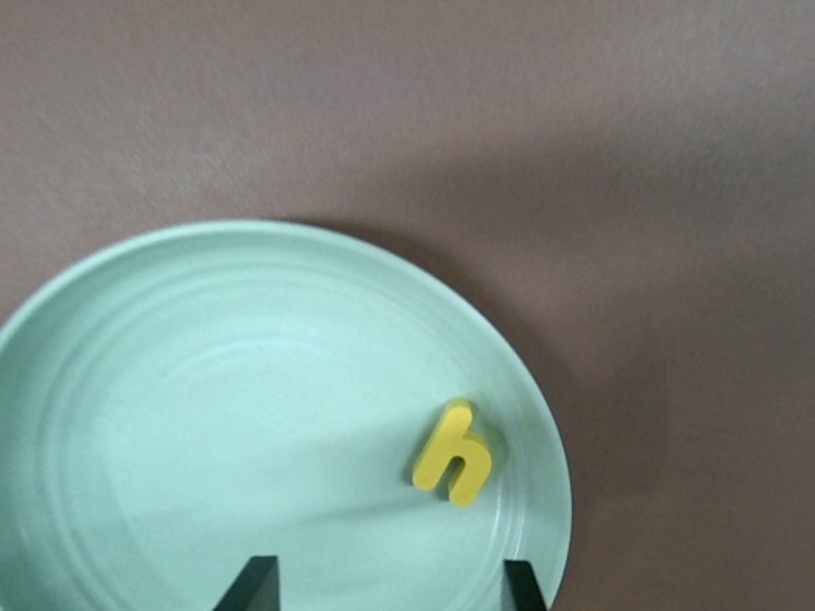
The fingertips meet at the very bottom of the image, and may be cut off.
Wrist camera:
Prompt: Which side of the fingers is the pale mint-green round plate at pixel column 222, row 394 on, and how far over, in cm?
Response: 6.0 cm left

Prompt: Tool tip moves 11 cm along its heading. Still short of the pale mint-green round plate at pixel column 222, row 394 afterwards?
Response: no

